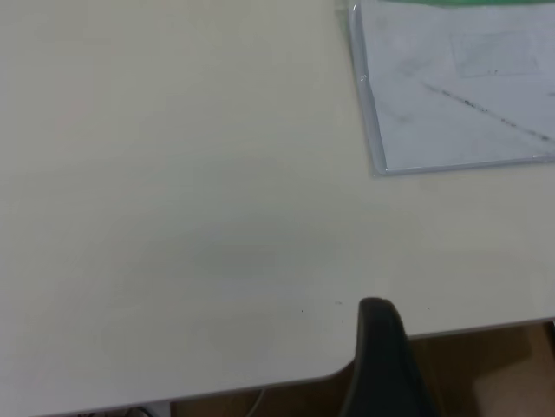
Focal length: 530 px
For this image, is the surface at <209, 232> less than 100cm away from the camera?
Yes.

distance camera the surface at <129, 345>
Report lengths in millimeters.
About 455mm.

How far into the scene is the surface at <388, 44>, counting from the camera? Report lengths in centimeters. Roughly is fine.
About 61cm.

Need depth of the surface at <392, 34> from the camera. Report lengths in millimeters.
About 618mm.

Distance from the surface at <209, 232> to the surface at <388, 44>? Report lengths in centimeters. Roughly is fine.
About 30cm.

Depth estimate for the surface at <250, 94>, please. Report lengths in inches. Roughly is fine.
About 23in.

